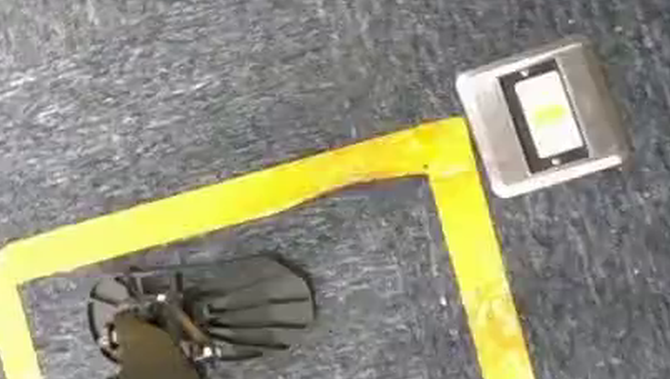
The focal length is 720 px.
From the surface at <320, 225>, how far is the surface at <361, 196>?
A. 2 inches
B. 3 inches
A. 2 inches

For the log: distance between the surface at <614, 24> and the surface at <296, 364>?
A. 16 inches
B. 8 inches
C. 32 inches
A. 16 inches

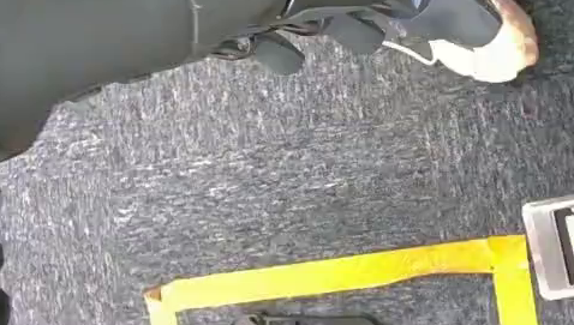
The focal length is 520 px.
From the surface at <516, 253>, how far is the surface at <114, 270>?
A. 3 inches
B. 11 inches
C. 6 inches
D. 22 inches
D. 22 inches

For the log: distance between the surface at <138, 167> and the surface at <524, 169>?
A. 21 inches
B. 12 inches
A. 21 inches

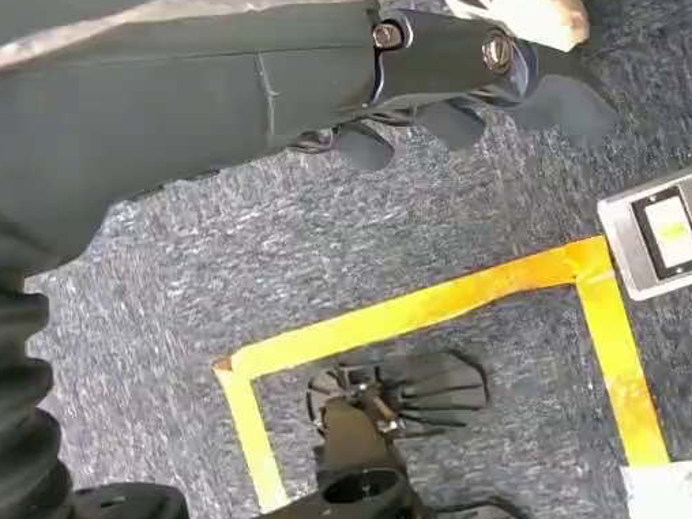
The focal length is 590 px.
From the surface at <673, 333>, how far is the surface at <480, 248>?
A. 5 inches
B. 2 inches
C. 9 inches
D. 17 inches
C. 9 inches

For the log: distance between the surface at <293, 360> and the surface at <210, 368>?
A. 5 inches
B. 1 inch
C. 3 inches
A. 5 inches

